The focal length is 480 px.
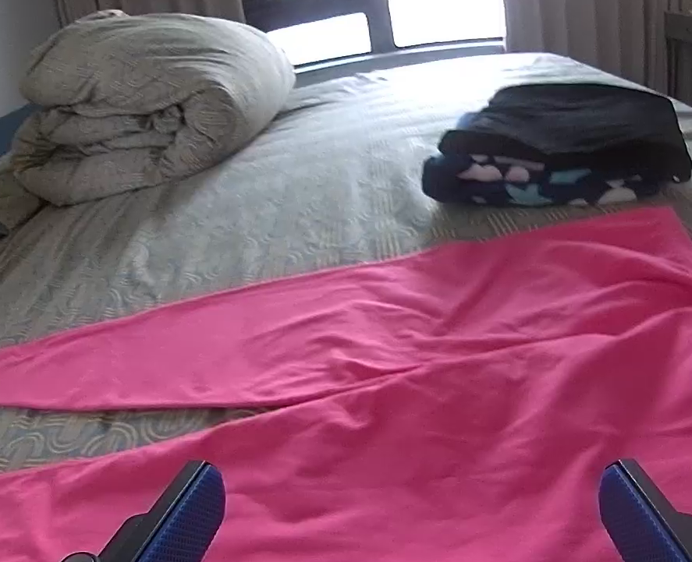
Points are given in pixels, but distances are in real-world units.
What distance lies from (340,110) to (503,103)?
576mm

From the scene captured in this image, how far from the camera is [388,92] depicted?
3.839 feet

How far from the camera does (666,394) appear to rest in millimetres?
243

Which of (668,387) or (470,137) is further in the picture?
(470,137)

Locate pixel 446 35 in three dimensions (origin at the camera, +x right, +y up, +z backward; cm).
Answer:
(47.4, 128.0, -223.8)

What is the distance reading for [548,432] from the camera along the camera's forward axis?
240 mm

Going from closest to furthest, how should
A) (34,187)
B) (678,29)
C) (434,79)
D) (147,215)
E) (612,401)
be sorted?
(612,401), (147,215), (34,187), (434,79), (678,29)

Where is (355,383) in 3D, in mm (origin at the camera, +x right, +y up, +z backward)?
(6, -70, -327)

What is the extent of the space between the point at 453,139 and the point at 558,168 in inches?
4.52

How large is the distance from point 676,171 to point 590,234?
14.6 centimetres

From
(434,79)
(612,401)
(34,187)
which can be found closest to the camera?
(612,401)

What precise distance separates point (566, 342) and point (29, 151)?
4.075 ft

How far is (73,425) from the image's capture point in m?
0.379

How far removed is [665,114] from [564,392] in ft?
1.379

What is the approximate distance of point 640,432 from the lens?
0.753 feet

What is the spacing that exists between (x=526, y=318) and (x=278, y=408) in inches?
7.49

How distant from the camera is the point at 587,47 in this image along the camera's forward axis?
1994mm

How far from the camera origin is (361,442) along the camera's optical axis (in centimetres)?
27.7

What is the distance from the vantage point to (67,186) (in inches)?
39.10

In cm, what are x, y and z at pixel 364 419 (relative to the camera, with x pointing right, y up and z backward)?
(1.0, -8.4, -28.7)

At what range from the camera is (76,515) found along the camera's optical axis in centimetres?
28.2

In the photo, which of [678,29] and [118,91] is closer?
[118,91]

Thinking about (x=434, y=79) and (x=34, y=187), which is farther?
(x=434, y=79)
